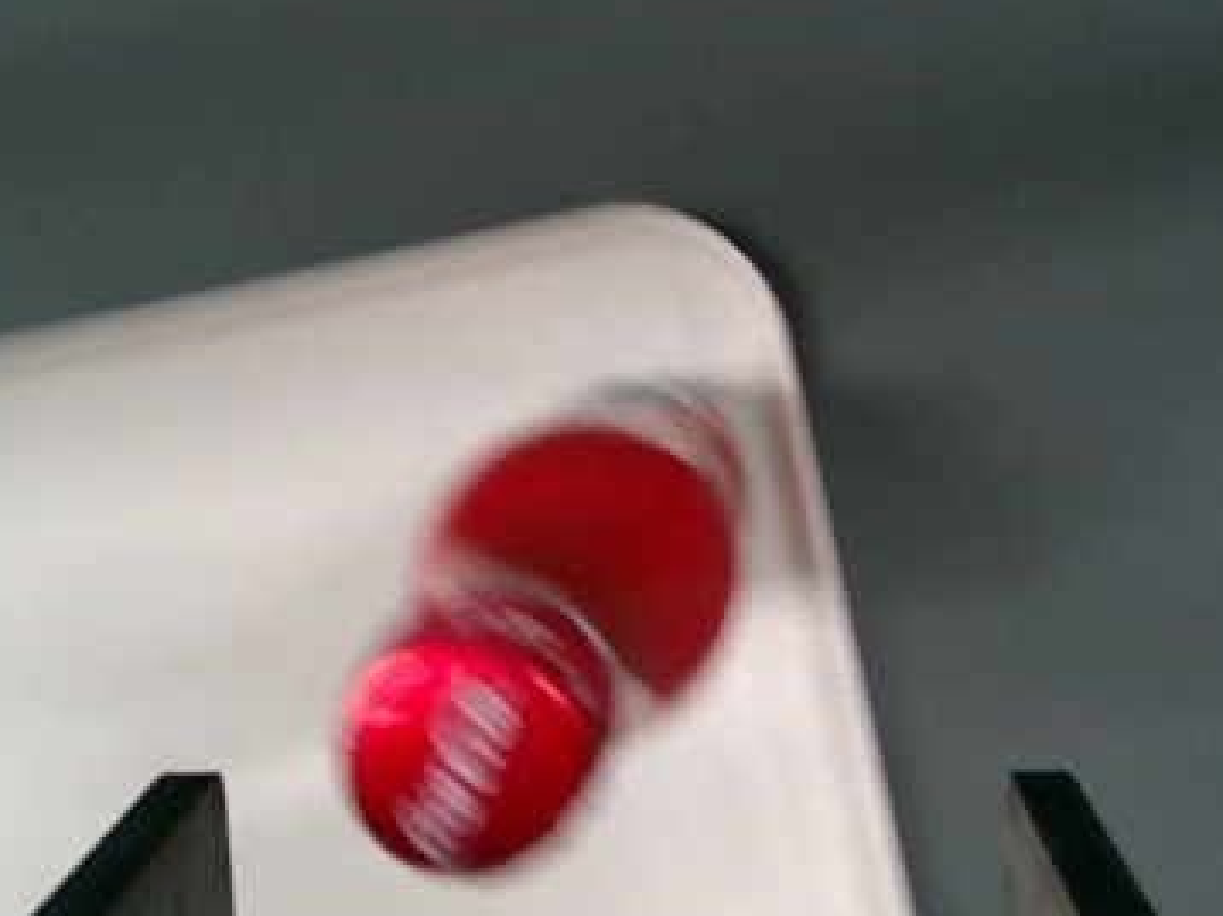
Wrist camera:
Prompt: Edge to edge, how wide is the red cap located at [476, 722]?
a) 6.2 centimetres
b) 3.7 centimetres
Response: b

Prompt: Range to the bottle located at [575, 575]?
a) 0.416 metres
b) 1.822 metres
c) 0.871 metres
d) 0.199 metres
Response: d

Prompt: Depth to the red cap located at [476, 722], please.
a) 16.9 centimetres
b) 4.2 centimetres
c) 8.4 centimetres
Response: a

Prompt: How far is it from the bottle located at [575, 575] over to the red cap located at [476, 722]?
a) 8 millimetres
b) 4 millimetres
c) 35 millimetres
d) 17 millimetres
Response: c

